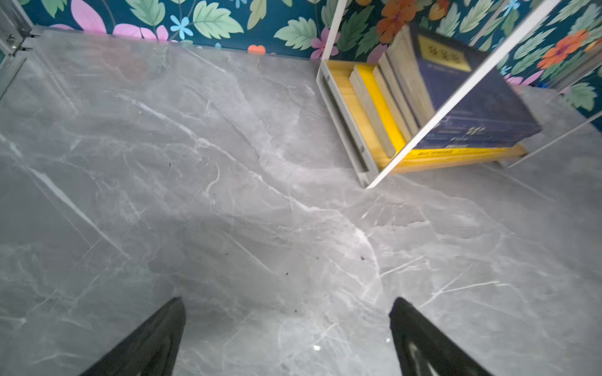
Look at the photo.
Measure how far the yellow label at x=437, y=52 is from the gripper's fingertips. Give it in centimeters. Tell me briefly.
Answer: Approximately 32.9 cm.
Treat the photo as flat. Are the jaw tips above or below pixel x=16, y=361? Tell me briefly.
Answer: The jaw tips appear above pixel x=16, y=361 in the photo.
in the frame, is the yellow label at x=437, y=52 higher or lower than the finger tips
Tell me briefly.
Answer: In the frame, the yellow label at x=437, y=52 appears higher than the finger tips.
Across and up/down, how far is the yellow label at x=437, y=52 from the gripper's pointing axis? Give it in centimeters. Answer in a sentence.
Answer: Shift 19.0 cm right and 11.4 cm up.
